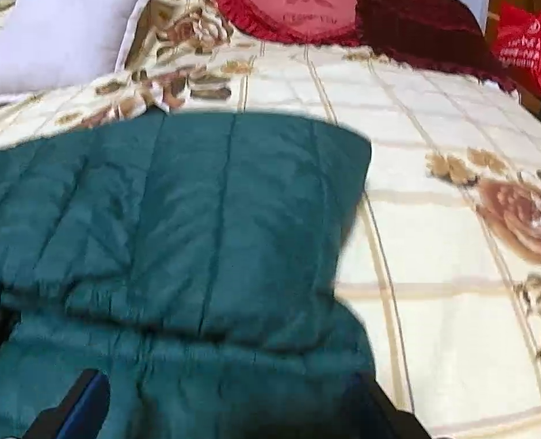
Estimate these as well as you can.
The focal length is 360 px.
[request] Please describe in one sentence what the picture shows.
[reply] The picture shows a folded, dark green quilted textile item on a cream-coloured bedspread with a brown floral and checked pattern, with a pale pillow and red cushions behind it and gripper fingers visible at the lower edge.
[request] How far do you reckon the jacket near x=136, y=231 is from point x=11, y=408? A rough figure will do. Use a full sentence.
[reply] A string stretched from the jacket near x=136, y=231 to point x=11, y=408 would measure 11 centimetres.
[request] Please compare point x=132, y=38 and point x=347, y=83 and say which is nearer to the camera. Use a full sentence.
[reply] Between point x=132, y=38 and point x=347, y=83, the one closer to the camera is point x=347, y=83.
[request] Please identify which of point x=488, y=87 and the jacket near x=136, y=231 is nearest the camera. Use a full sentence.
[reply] Of point x=488, y=87 and the jacket near x=136, y=231, nearest the camera position is the jacket near x=136, y=231.
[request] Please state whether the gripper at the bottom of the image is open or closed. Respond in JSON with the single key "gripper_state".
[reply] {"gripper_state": "open"}
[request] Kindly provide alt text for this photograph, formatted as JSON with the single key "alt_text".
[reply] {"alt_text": "A dark green quilted item, partly folded, lying on a cream floral bedspread, with cushions in the background."}
